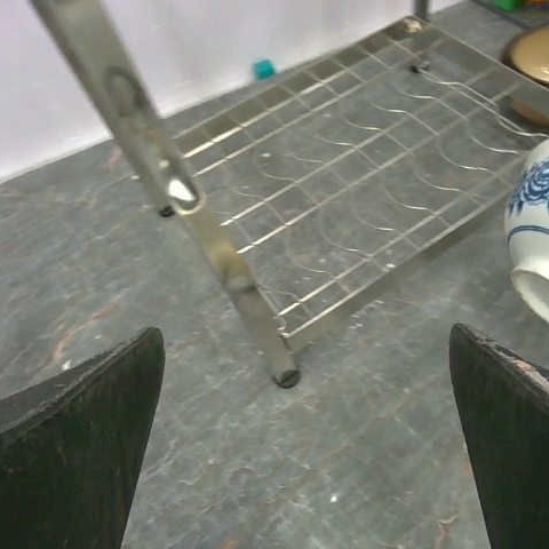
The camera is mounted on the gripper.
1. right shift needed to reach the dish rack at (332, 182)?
yes
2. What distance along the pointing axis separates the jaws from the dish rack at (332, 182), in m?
0.360
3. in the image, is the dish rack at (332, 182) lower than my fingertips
no
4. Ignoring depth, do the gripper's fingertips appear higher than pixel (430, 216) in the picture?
no
